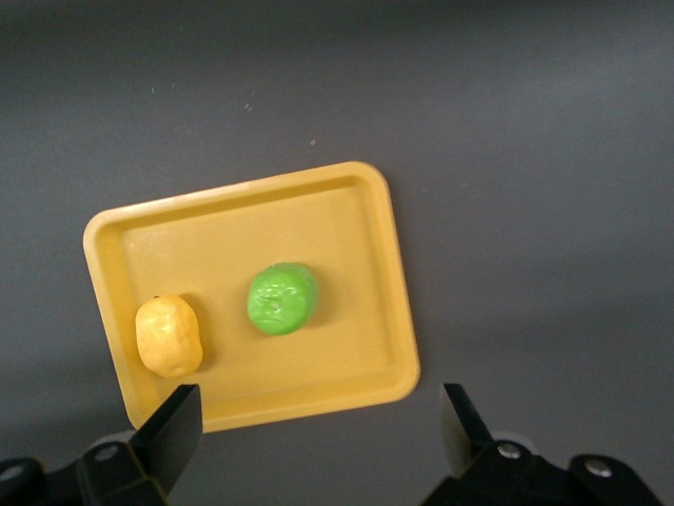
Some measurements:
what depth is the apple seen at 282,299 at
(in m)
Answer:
0.383
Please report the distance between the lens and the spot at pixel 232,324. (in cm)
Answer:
45.7
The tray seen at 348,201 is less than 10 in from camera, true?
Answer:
no
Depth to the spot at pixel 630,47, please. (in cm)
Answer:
42.5
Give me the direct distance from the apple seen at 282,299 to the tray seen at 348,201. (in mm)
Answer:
131
